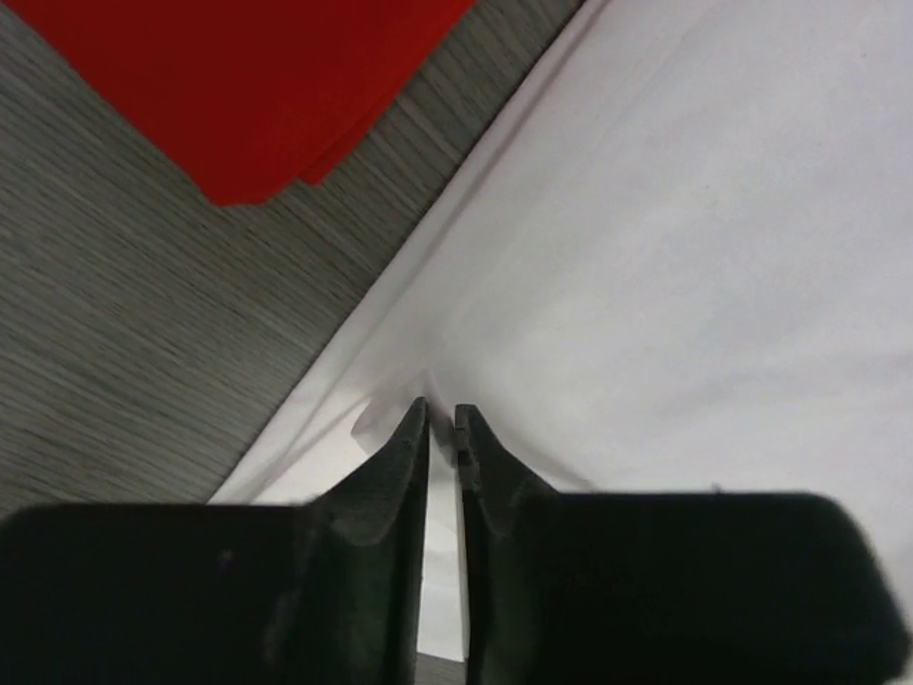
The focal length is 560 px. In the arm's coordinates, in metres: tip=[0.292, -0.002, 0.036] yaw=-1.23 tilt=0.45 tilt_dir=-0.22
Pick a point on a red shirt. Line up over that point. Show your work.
Red shirt: pixel (244, 86)
Spot straight below the gripper: (425, 366)
Offset right in the image ≈ -0.038 m
Offset up in the image ≈ 0.081 m
Image right, in the arm's axes = (cos(yaw), sin(yaw)) = (cos(-1.23), sin(-1.23)) = (0.334, -0.942)
Image up, in the arm's axes = (-sin(yaw), cos(yaw)) = (0.942, 0.334)
Move = offset right × image right + offset up × image up = -0.038 × (0.334, -0.942) + 0.081 × (0.942, 0.334) = (0.064, 0.063) m
Target = tip + move = (0.292, -0.002) + (0.064, 0.063) = (0.356, 0.061) m
Length of the move = √(0.064² + 0.063²) = 0.090 m
Lined up before the move (within 0.02 m)? 0.090 ≥ 0.02, so no
